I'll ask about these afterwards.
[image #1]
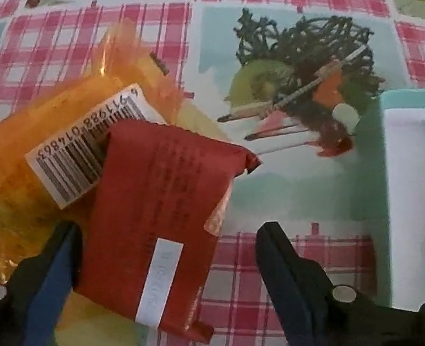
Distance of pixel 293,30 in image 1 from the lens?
Somewhere near 16.9cm.
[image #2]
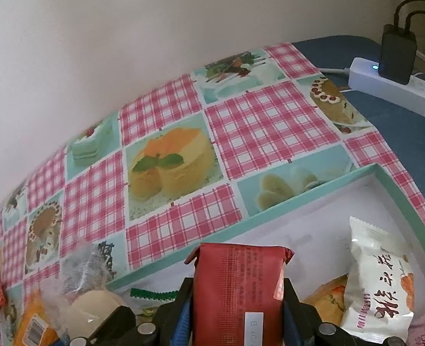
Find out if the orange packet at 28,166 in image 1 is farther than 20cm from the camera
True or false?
False
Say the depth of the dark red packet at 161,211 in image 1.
Approximately 10.0cm.
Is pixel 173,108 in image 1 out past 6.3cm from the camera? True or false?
True
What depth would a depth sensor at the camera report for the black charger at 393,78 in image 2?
Estimated at 20.9cm.
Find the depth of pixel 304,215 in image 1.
I'd say 14.1cm.
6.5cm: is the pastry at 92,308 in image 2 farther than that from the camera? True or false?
True
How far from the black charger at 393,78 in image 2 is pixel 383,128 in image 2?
Estimated: 7.4cm.
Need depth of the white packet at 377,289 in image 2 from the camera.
The camera is 10.2cm from the white packet at 377,289 in image 2.
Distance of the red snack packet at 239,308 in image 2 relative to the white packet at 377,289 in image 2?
The distance is about 9.0cm.
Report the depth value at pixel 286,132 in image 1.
Around 15.2cm.
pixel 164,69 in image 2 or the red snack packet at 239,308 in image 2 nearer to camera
Pretty sure it's the red snack packet at 239,308 in image 2.
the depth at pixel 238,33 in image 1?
I'd estimate 16.9cm.
